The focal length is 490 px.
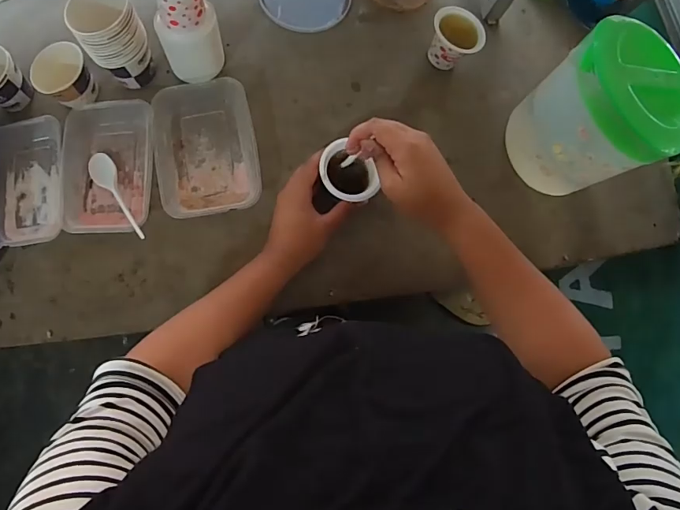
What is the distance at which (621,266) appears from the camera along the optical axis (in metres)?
0.963

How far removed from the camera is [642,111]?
1.333 ft

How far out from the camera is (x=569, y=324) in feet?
1.398

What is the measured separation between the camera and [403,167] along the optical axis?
444 millimetres

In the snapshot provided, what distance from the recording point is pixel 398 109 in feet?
2.120

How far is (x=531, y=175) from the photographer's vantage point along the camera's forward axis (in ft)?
2.040

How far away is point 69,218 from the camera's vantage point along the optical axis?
536 mm

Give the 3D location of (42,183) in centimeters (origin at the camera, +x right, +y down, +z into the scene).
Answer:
(-39.0, -10.2, 55.4)

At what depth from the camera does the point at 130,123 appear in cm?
57.9

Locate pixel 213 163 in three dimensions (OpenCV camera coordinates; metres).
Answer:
(-0.156, -0.116, 0.589)

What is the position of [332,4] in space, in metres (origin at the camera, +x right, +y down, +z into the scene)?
(0.005, -0.343, 0.608)

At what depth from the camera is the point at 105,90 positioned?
58.4 cm
